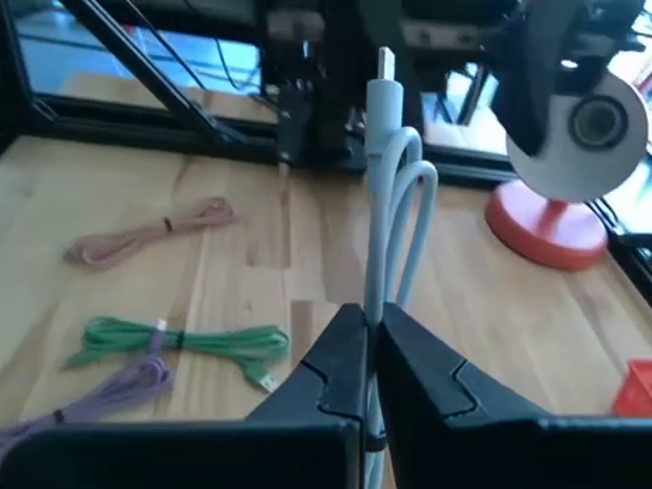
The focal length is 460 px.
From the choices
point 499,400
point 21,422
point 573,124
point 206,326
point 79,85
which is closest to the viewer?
point 499,400

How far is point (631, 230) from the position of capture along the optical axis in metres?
0.57

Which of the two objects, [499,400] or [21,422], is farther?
[21,422]

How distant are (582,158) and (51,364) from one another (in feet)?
1.63

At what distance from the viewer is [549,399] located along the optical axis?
391 mm

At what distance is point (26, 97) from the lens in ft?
1.68

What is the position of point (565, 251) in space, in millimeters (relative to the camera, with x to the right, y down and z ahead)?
(276, 8, 520)

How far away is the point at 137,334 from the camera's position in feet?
1.18

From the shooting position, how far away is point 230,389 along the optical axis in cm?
34.8

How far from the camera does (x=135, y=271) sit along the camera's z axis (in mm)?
417

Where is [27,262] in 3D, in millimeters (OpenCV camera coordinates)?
(-263, 16, 402)

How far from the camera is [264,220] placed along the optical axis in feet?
1.65

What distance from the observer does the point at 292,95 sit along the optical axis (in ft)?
1.89

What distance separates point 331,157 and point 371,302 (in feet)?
1.65

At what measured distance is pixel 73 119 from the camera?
553mm

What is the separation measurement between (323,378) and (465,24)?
0.21 metres

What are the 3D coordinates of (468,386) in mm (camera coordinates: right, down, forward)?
(21, 21, 66)

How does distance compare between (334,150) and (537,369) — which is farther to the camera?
(334,150)

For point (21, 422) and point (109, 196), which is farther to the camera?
point (109, 196)

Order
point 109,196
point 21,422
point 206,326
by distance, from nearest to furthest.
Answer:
point 21,422 < point 206,326 < point 109,196

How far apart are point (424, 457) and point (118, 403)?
1.009 feet

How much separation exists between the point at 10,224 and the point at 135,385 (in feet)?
0.74

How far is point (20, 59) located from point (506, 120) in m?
0.52
